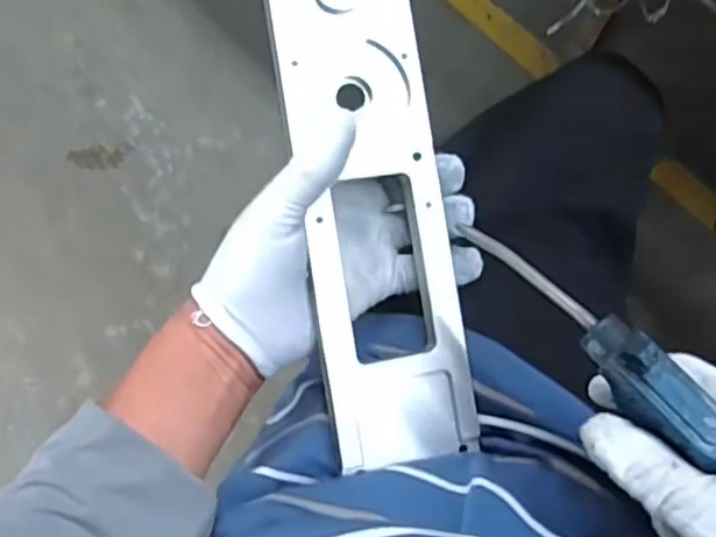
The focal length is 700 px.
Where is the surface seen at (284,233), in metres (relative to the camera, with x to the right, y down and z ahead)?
(-0.037, -0.018, 0.352)

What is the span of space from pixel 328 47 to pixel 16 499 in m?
0.265

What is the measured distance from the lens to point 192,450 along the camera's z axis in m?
0.354

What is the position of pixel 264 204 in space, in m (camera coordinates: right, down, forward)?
(-0.046, -0.032, 0.352)

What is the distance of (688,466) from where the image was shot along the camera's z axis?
0.270 metres

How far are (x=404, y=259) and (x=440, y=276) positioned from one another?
31 mm

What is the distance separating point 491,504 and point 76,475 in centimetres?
19.3

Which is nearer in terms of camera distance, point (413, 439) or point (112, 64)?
point (413, 439)

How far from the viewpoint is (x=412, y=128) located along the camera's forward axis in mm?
390

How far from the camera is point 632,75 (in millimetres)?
533

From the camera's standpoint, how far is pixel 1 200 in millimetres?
1050

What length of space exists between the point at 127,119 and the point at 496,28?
53.0 centimetres

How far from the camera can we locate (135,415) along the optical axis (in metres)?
0.345

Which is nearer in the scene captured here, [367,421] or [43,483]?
[43,483]

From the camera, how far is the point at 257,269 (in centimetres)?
35.6

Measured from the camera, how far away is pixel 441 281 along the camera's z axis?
1.281ft

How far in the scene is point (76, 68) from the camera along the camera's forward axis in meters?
1.001

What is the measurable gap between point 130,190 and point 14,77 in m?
0.240

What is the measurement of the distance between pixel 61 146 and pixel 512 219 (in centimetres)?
78.2

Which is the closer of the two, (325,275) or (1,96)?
(325,275)

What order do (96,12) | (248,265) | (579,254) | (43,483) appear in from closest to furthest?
(43,483), (248,265), (579,254), (96,12)

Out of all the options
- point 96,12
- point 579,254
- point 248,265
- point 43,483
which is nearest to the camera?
point 43,483

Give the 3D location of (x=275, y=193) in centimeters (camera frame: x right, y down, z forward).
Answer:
(-4.1, -3.7, 35.0)
